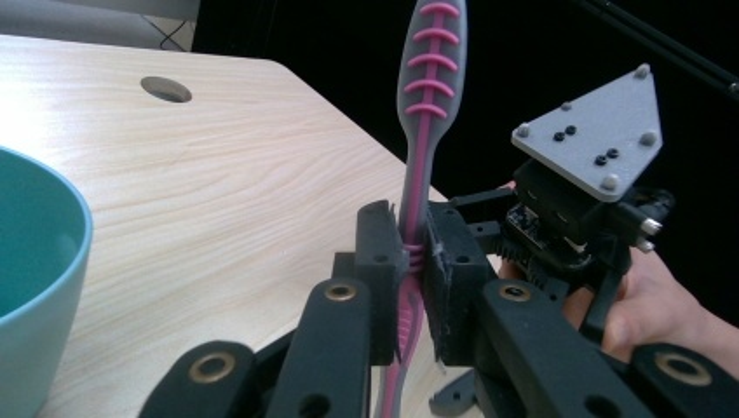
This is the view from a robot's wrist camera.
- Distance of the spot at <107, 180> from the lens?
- Looks like 27.7 cm.
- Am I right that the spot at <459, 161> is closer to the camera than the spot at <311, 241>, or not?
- No.
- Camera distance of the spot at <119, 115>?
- The spot at <119, 115> sits about 33.7 cm away.
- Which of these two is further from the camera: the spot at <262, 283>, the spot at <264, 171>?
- The spot at <264, 171>, I'd say.
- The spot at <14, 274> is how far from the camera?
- The depth is 16.3 cm.
